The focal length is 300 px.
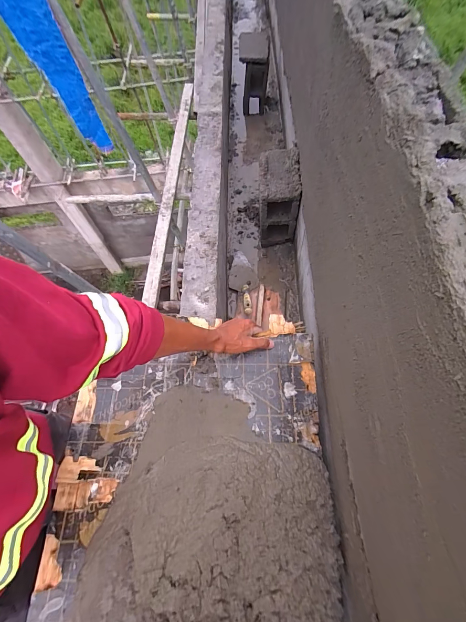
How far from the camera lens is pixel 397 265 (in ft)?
1.11

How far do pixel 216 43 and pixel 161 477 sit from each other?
1637mm

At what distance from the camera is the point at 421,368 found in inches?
11.48

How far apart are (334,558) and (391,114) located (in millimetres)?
663

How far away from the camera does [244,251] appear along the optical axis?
1.14 m

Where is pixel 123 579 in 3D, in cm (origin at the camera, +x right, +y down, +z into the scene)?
(-18.1, 44.0, 48.6)

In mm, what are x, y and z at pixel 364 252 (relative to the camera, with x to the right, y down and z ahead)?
(191, -85, 428)

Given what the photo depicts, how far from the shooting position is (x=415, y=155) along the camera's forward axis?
0.31m

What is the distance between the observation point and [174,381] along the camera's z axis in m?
0.63

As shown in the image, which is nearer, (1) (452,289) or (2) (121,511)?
(1) (452,289)

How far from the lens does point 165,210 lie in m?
1.75

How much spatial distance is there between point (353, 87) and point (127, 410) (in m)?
0.70

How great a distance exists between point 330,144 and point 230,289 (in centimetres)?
57.7

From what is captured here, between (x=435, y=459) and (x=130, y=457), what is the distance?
1.649 feet

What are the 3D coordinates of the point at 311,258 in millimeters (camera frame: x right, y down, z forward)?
(201, -135, 757)

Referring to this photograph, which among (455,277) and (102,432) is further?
(102,432)

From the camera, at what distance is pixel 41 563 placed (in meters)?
0.50

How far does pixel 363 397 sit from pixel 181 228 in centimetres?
206.4

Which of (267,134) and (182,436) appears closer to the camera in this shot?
(182,436)

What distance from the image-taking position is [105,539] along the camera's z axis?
502 mm

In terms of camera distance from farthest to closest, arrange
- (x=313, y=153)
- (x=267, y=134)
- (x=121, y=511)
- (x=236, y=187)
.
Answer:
(x=267, y=134)
(x=236, y=187)
(x=313, y=153)
(x=121, y=511)

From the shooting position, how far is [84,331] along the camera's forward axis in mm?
315

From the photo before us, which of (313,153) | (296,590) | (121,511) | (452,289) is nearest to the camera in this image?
(452,289)
